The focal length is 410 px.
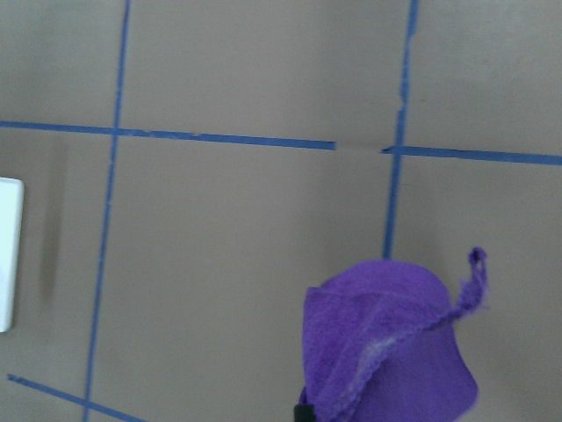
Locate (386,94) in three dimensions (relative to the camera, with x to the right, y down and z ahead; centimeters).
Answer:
(12.2, -13.4, 47.2)

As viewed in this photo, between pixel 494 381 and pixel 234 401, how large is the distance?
31.6 centimetres

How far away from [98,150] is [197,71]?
200 millimetres

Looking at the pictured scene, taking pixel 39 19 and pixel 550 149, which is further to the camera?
pixel 39 19

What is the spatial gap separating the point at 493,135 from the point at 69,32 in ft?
2.106

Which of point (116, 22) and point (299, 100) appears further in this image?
point (116, 22)

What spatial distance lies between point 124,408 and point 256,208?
0.356 metres

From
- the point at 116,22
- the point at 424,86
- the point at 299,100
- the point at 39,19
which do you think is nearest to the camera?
the point at 424,86

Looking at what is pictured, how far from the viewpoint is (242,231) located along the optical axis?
535mm

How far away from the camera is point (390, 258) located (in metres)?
0.462

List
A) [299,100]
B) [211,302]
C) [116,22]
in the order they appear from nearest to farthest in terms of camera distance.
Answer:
[299,100]
[211,302]
[116,22]

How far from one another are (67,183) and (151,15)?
11.41 inches

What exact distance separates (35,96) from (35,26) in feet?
0.386

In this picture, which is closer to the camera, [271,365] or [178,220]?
[271,365]

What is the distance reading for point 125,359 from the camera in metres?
0.594

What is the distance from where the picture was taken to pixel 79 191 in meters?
0.641

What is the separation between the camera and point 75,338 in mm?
634

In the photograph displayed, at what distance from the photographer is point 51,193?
2.129 feet

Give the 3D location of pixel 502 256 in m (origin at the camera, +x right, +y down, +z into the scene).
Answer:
(0.232, 0.049, 0.427)

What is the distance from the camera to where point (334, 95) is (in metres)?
0.496

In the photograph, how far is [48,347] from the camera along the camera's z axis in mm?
649

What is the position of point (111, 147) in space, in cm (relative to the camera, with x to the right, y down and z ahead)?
(-25.2, -9.2, 59.9)

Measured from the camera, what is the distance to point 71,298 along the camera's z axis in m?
0.640
